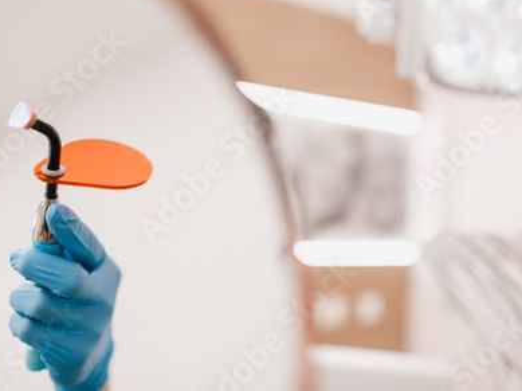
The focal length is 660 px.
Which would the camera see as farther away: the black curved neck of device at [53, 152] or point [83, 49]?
Point [83, 49] lies farther out.
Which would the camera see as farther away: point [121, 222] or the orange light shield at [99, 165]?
Point [121, 222] lies farther out.
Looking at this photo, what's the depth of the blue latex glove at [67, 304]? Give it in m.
Depth: 0.583 meters.
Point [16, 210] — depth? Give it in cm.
Approximately 61.4 centimeters.
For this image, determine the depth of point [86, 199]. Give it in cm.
Depth: 64.4 centimeters.
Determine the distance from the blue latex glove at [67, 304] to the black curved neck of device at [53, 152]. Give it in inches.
Approximately 6.1 inches.
